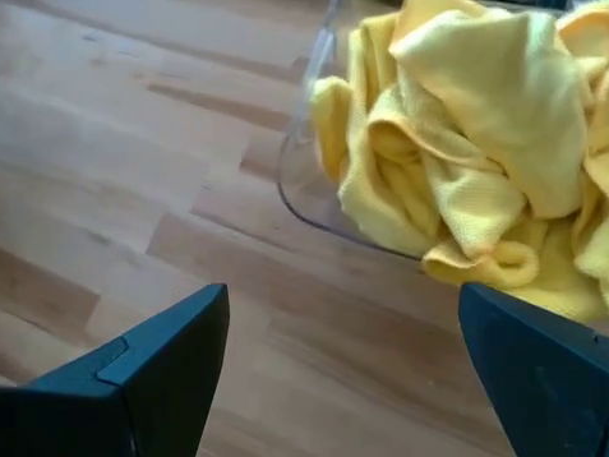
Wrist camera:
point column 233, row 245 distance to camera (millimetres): 329
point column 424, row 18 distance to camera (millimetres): 231
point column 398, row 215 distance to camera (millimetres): 232
